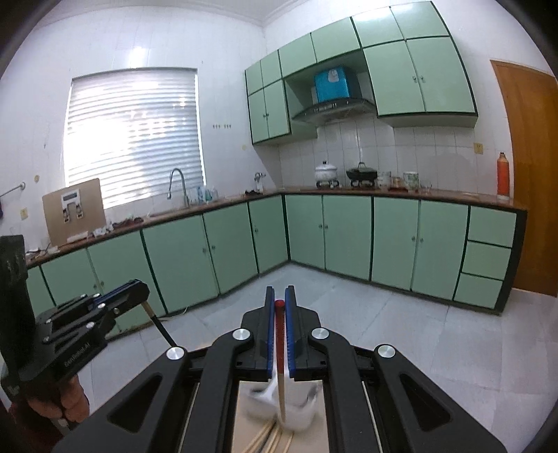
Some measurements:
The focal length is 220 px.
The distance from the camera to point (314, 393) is 0.28 m.
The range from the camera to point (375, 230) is 1.51 m.
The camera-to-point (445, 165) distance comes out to 1.34 m.
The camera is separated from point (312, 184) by 2.49 m.
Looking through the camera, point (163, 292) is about 1.41 m away.
